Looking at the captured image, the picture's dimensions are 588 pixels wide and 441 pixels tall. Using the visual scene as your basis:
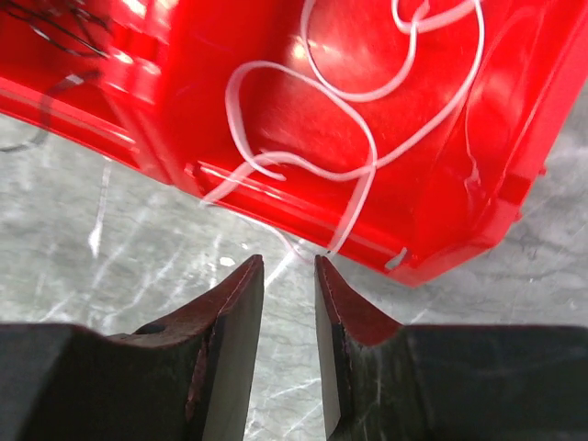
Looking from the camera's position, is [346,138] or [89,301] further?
[89,301]

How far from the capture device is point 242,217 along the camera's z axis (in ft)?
0.659

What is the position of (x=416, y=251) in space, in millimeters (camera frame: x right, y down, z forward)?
(45, 13, 139)

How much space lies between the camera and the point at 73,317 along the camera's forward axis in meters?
0.244

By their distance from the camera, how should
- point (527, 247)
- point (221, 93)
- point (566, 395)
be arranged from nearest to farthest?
point (566, 395) < point (221, 93) < point (527, 247)

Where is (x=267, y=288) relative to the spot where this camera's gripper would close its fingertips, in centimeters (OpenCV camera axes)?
(-1.4, 2.2, 6.0)

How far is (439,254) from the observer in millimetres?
120

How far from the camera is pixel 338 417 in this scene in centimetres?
6.9

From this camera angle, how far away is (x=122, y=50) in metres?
0.109

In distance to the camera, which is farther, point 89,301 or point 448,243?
point 89,301

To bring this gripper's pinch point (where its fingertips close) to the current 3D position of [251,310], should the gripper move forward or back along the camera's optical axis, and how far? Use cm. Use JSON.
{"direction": "back", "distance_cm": 3.5}

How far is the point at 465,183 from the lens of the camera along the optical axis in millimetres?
118

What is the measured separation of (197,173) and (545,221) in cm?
16.3

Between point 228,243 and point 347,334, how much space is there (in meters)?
0.147

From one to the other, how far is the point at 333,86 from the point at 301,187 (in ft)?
0.179

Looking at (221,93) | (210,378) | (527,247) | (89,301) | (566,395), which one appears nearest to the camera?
(566,395)

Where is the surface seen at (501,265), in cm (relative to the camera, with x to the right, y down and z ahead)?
(10.1, 2.3, 18.0)

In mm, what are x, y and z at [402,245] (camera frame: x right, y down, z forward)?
(40, 11, 143)

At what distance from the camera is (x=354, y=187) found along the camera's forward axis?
178mm

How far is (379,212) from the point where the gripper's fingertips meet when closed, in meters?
0.048

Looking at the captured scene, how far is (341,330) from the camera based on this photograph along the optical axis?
0.074m

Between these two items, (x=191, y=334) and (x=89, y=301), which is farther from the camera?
(x=89, y=301)

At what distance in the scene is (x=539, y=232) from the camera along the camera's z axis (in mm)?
173

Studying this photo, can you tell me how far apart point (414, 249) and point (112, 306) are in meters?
0.198

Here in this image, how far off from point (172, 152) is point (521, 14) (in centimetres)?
13.5

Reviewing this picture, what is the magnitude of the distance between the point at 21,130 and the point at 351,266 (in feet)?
0.697

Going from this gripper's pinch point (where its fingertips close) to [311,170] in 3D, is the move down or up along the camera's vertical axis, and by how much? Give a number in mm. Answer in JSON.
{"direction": "up", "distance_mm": 42}
